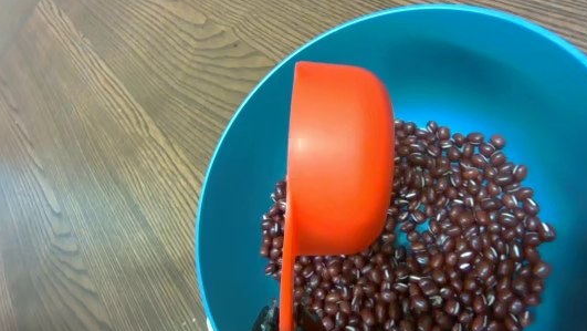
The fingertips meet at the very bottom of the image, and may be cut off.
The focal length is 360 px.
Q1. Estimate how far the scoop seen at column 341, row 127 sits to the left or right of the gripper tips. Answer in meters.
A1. 0.011 meters right.

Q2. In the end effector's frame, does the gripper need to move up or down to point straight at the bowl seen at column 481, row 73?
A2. Up.

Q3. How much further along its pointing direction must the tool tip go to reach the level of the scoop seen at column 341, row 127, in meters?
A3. 0.021 meters.

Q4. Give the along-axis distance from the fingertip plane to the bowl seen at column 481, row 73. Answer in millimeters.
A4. 90 millimeters.

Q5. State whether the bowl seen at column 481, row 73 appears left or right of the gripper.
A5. Right.

